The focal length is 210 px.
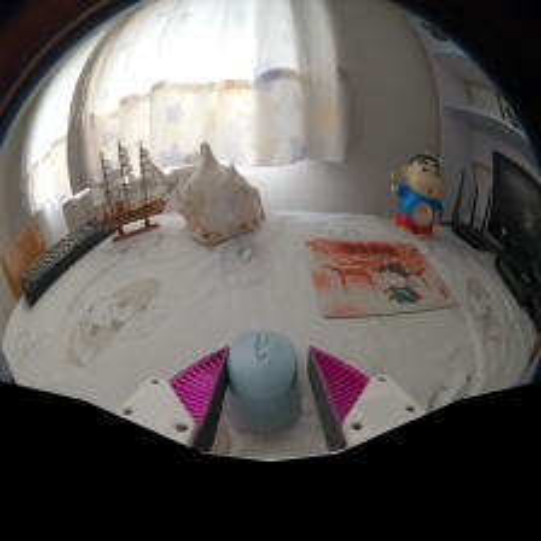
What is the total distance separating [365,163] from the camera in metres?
0.644

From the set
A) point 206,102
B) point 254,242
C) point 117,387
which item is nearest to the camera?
point 117,387

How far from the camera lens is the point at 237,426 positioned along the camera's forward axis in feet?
0.458

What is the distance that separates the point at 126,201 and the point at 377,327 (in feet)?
1.745

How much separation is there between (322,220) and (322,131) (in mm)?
342

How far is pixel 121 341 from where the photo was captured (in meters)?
0.195

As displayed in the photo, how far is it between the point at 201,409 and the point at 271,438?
96 millimetres

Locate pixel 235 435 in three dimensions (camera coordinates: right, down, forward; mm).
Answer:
(-29, 137, 131)

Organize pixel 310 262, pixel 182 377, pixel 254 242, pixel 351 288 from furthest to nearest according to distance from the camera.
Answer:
pixel 254 242 → pixel 310 262 → pixel 351 288 → pixel 182 377

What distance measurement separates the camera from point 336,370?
11.7 centimetres

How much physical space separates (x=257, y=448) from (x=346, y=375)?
99 mm

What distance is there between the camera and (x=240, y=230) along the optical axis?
0.411 metres

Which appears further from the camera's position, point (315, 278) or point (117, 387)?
point (315, 278)

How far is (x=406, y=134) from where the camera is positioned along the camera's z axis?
1.788ft

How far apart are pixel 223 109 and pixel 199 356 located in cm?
64.1

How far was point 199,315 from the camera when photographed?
24.4cm

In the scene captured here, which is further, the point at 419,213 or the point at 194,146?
the point at 194,146

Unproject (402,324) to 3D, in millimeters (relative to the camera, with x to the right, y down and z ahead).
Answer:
(169, 71, 228)

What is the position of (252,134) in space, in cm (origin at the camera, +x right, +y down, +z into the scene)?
(-5.5, -40.5, 53.6)

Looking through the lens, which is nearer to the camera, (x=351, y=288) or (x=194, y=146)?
(x=351, y=288)

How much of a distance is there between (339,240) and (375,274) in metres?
0.119

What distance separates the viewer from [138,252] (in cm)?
36.1

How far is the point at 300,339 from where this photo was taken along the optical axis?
220 millimetres
